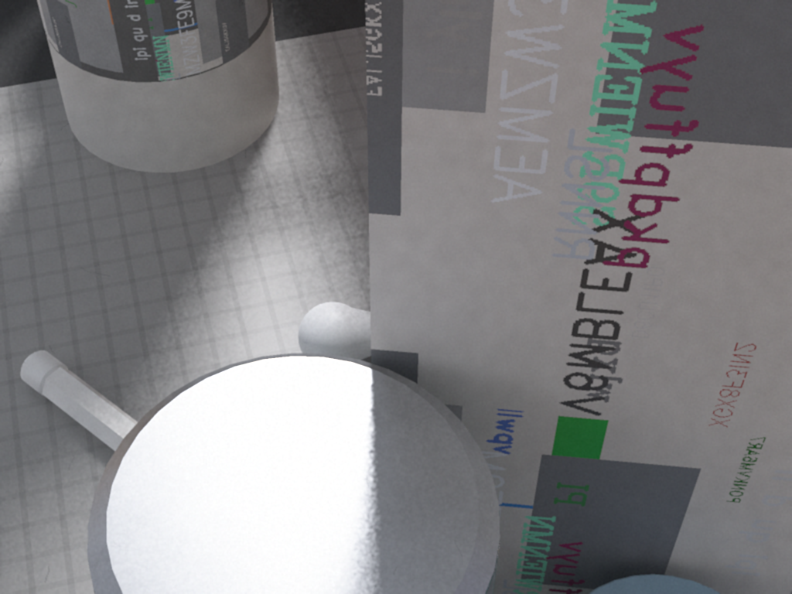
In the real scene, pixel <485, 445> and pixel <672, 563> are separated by 0.063 m, point to point.
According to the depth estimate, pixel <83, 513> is 0.353 m from the camera.
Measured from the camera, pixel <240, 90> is 0.426 m away.
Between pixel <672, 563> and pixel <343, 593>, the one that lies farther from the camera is pixel <672, 563>.
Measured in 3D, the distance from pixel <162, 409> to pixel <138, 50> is 0.188 m.
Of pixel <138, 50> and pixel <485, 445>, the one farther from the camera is pixel <138, 50>.
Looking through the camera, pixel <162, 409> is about 0.242 m away.
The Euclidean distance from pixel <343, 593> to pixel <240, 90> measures 0.244 m.
